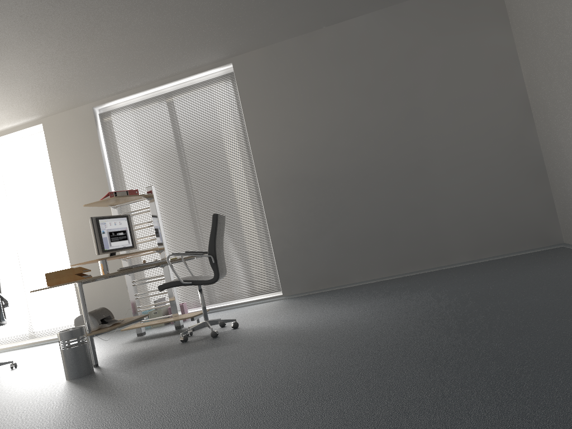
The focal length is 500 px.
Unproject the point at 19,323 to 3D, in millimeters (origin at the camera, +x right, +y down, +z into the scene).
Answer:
(-3786, 1553, 7046)

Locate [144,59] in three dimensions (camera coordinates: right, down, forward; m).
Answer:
(-1.58, -1.73, 5.54)

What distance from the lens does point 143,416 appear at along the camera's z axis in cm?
242

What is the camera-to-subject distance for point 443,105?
5.44 metres

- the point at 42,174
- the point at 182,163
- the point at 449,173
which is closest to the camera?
the point at 449,173

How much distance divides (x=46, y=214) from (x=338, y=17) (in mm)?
4626

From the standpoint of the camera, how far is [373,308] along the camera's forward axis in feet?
13.1

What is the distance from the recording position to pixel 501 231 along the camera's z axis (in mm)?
5297

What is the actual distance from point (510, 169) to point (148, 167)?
432cm

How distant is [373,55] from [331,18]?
24.5 inches

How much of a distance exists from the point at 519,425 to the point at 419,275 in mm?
3898

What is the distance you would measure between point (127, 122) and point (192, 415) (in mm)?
4984

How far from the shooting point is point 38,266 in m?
6.96

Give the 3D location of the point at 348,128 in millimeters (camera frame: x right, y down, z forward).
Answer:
(716, -985, 5691)

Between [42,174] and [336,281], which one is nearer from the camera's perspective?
[336,281]

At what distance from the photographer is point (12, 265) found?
707 cm

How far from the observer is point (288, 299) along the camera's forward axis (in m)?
5.79

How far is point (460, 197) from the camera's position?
17.7 ft

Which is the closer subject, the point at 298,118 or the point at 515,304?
the point at 515,304

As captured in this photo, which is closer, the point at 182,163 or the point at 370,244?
the point at 370,244

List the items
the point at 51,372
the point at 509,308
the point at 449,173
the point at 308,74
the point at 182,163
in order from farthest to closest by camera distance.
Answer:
the point at 182,163
the point at 308,74
the point at 449,173
the point at 51,372
the point at 509,308

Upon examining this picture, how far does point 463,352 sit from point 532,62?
11.9 feet

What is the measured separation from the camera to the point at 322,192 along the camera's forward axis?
5.77 meters
